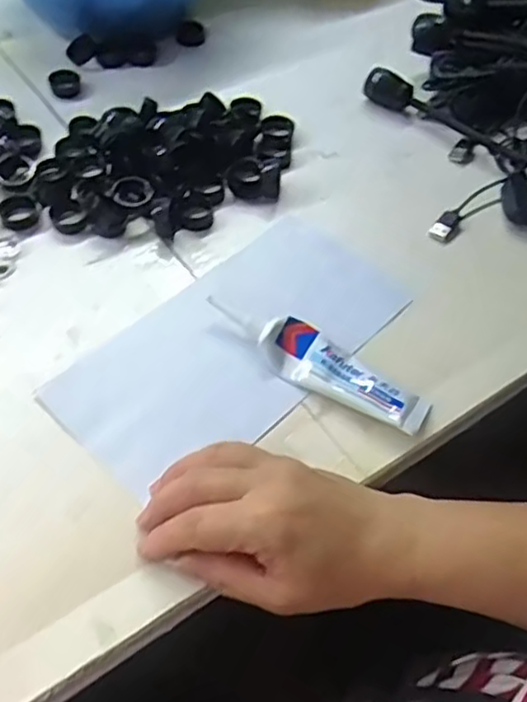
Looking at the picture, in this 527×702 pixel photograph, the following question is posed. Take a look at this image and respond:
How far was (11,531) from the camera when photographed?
341 mm

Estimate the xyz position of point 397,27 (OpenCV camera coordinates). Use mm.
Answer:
(124, -304, 625)

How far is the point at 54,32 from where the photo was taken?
62.1 cm

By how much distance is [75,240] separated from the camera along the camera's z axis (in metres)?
0.471

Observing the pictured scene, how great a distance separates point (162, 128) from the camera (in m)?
0.517

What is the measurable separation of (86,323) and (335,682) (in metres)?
0.380

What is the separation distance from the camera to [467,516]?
0.356 m

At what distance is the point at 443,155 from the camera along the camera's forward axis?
558mm

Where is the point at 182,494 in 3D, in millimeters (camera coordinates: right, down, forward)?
(-41, 73, 327)

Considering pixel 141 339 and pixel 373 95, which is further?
pixel 373 95

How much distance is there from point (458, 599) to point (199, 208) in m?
0.317

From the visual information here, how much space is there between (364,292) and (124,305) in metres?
0.168

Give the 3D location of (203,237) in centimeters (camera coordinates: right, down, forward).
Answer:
(-4.5, -8.5, 48.6)

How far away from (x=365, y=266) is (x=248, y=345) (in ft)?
0.406

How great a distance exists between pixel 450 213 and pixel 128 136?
9.95 inches

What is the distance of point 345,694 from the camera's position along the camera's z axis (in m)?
0.563

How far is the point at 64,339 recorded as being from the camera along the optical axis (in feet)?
1.373

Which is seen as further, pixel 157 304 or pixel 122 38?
pixel 122 38

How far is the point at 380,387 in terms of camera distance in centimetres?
40.2

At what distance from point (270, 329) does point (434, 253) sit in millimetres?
163

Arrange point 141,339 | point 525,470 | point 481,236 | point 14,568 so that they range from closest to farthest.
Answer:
1. point 14,568
2. point 141,339
3. point 481,236
4. point 525,470

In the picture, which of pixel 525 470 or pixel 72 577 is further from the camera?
pixel 525 470

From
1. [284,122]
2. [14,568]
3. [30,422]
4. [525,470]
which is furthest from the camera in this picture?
[525,470]
